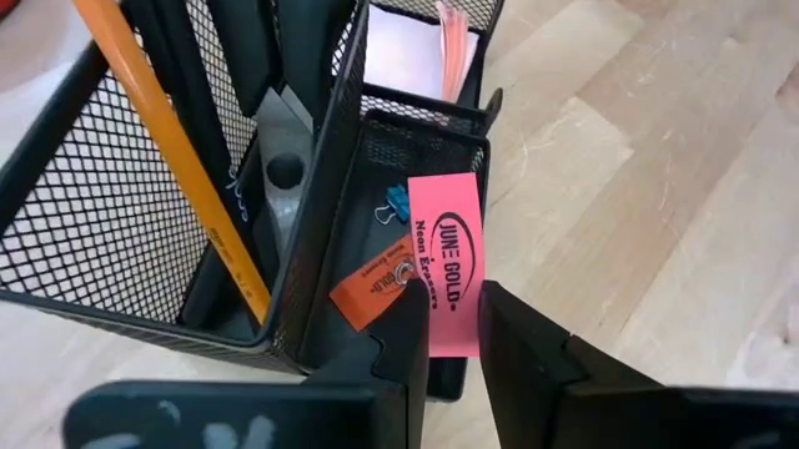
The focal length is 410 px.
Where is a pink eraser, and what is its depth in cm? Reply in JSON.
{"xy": [446, 256], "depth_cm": 11.2}
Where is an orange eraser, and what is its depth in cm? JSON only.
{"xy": [375, 291], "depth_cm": 16.9}
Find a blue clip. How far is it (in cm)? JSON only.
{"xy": [397, 206], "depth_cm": 19.0}
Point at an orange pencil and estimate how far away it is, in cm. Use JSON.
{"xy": [175, 150], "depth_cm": 9.9}
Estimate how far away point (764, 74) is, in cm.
27.9
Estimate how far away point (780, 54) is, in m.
0.291
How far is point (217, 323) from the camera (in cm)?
16.2
